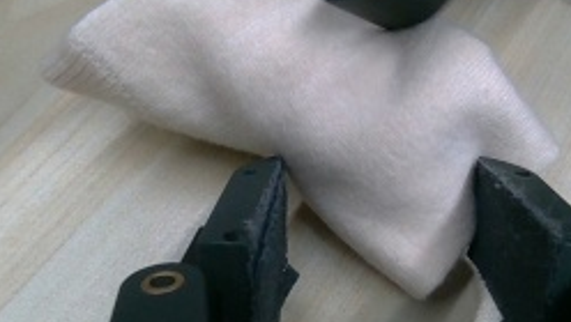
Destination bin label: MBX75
quick q: the cloth near (309, 65) under 4 cm from the cam?
no
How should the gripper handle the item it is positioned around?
It should close gently on a fold of the material and lift slowly so that the item does not slip or snag.
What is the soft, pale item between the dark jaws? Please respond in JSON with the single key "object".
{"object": "piece of fabric"}
Tell me how far into the scene the spot at (530, 17) sits, measured from the camera. (in cm)
Looks like 14.1 cm.
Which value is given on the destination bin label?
The destination bin label gives the value MBX75.
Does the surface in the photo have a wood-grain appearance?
Yes, the surface shows a light wood-grain pattern.
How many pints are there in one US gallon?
Eight pints
